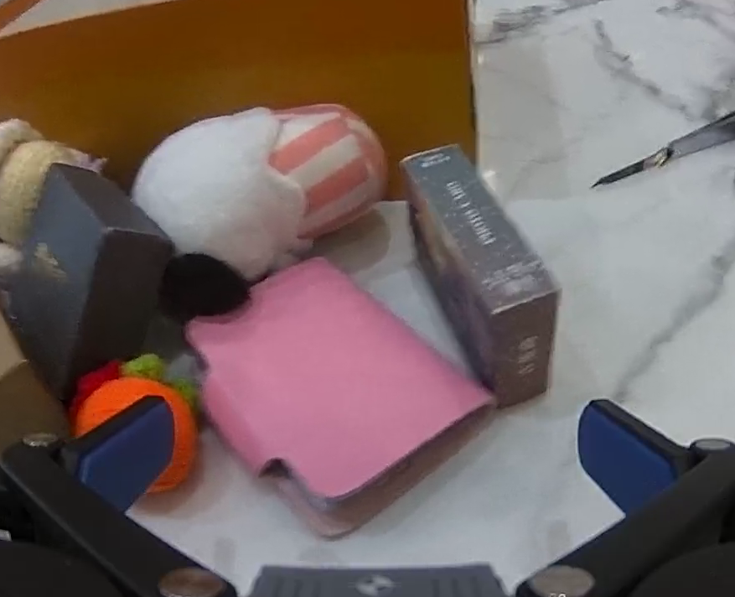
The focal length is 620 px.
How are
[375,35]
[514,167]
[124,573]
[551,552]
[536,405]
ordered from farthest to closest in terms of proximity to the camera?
[514,167], [375,35], [536,405], [551,552], [124,573]

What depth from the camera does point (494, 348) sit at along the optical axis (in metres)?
0.198

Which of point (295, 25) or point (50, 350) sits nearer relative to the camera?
point (50, 350)

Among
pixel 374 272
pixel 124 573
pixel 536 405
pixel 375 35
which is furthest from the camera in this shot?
pixel 374 272

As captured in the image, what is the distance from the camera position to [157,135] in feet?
0.996

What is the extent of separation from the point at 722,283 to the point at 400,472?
16.7cm

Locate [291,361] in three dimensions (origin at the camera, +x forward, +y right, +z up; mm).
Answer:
(228, -28, -23)

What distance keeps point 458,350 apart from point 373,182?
78 millimetres

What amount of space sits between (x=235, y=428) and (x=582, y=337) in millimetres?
139

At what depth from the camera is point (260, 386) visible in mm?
221

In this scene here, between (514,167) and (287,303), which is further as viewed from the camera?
(514,167)

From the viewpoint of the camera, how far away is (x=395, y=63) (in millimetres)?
261

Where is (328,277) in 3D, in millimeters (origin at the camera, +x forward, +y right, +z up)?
(259, -16, 8)

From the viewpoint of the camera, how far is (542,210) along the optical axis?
0.299 meters

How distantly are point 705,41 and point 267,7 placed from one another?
1.185 ft

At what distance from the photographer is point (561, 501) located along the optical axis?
199mm

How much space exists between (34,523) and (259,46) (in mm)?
235

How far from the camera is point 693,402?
21.5cm

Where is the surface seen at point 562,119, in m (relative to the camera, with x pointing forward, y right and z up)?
(0.353, 0.117, 0.106)

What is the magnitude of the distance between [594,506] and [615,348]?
0.229 feet

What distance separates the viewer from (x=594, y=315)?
0.251m

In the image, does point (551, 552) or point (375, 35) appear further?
point (375, 35)

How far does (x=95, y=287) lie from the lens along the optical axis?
0.216 m
